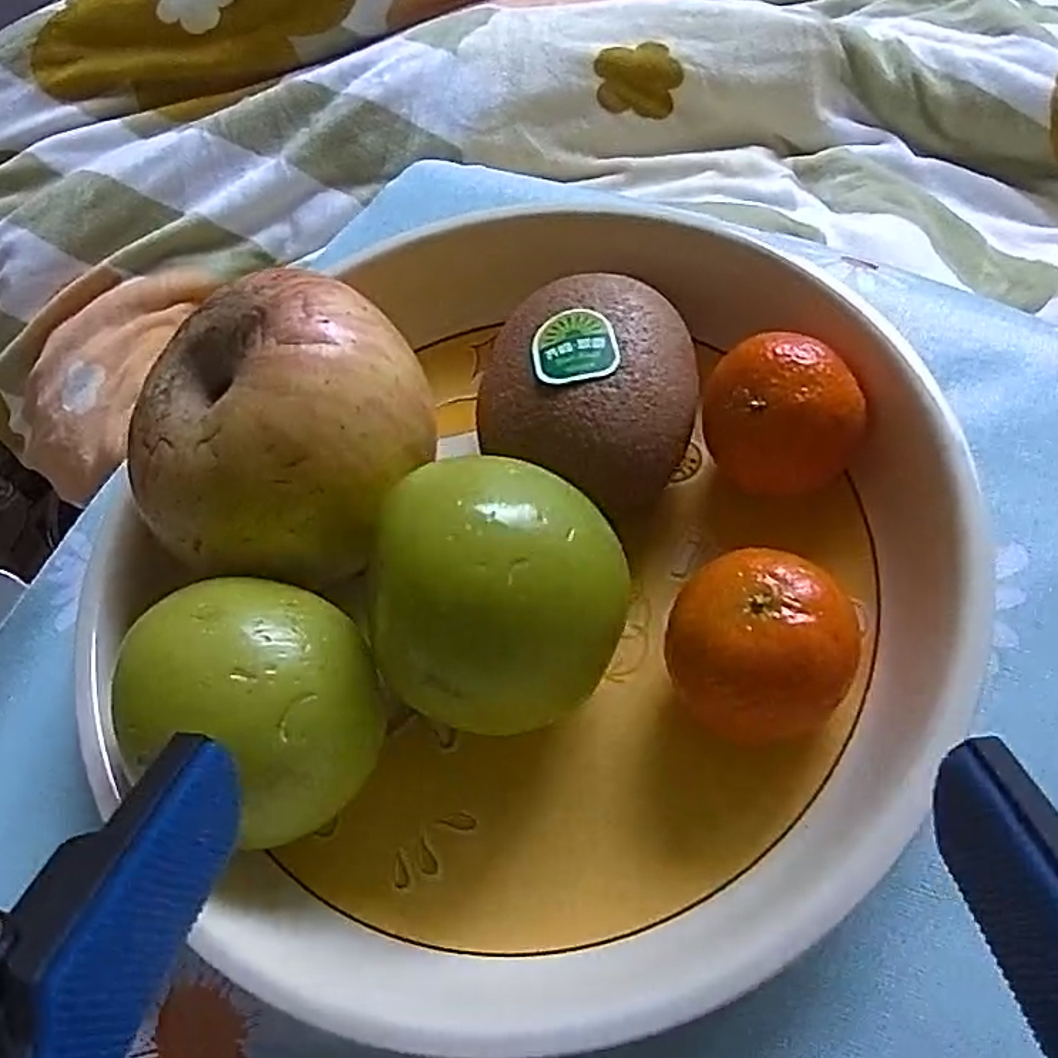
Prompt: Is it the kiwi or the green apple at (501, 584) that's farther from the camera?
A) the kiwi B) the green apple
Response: A

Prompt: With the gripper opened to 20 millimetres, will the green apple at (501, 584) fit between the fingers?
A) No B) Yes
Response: A

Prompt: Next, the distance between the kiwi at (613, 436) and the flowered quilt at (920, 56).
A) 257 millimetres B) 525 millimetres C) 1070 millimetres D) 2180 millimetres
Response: B

